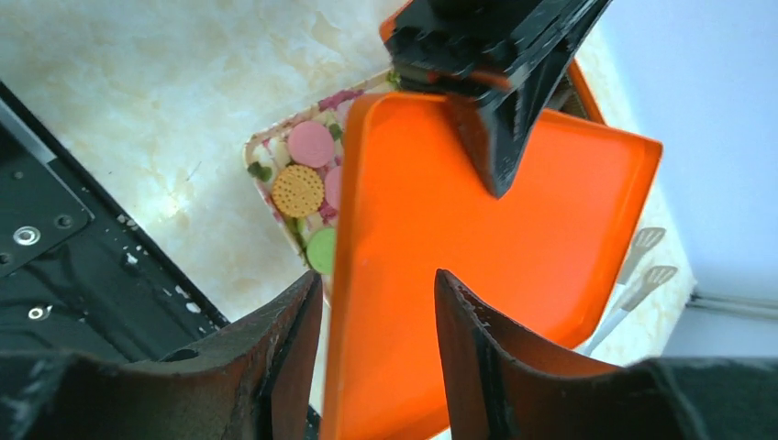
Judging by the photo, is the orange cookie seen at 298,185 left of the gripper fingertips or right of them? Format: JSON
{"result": "left"}

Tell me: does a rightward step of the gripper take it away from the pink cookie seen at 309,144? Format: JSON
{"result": true}

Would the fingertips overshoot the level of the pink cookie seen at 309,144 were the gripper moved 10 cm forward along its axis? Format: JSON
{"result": false}

